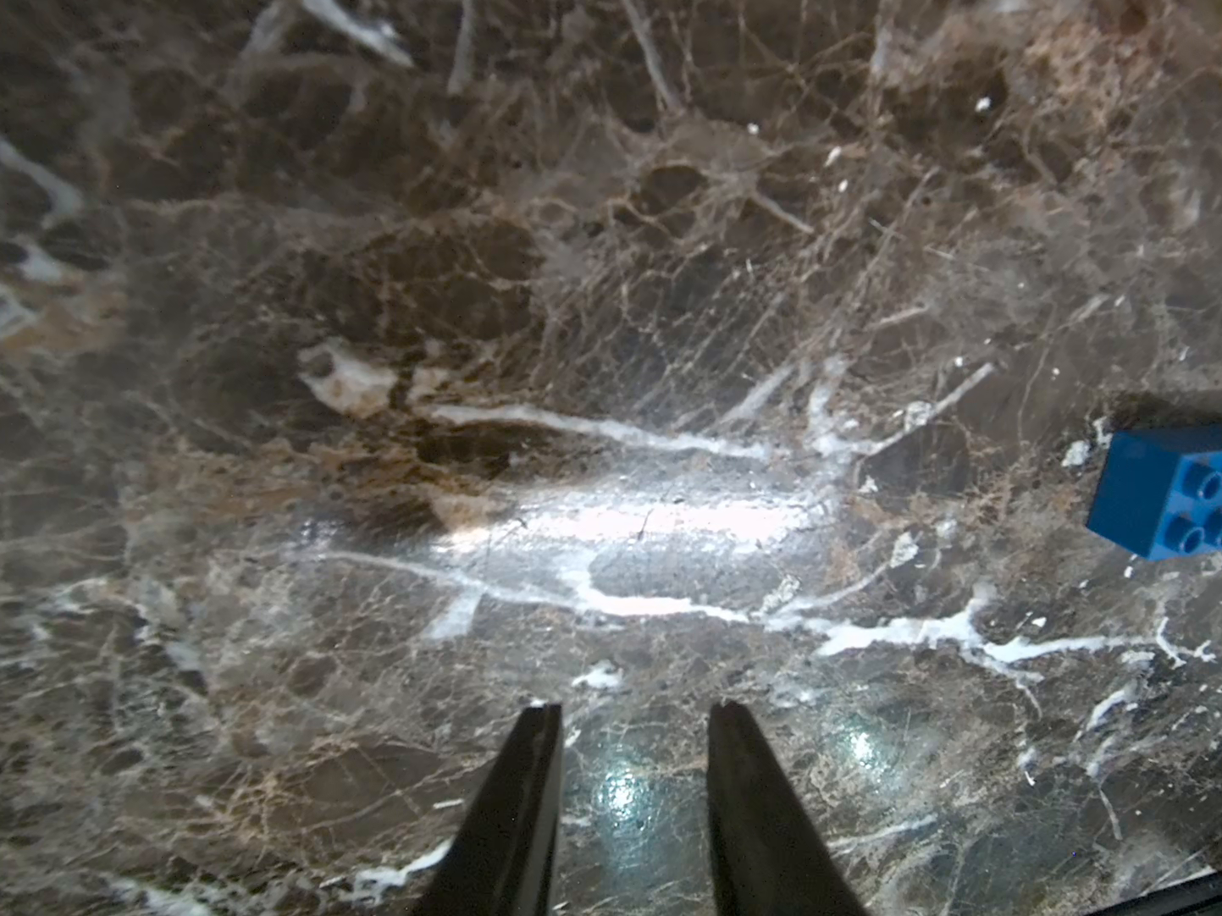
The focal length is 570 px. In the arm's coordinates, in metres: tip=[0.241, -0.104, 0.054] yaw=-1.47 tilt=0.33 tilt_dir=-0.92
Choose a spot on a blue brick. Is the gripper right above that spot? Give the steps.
Blue brick: pixel (1191, 485)
Spot straight below the gripper: (578, 575)
Offset right in the image ~ 0.173 m
Offset up in the image ~ 0.009 m
Image right, in the arm's axes = (cos(yaw), sin(yaw)) = (cos(-1.47), sin(-1.47)) = (0.101, -0.995)
Image up, in the arm's axes = (-sin(yaw), cos(yaw)) = (0.995, 0.101)
Move = offset right * image right + offset up * image up = 0.173 * (0.101, -0.995) + 0.009 * (0.995, 0.101) = (0.026, -0.171) m
New position = tip + move = (0.241, -0.104) + (0.026, -0.171) = (0.267, -0.275) m
Distance to move = sqrt(0.026**2 + (-0.171)**2) = 0.173 m
Lined up (within 0.02 m)? 0.173 >= 0.02, so no
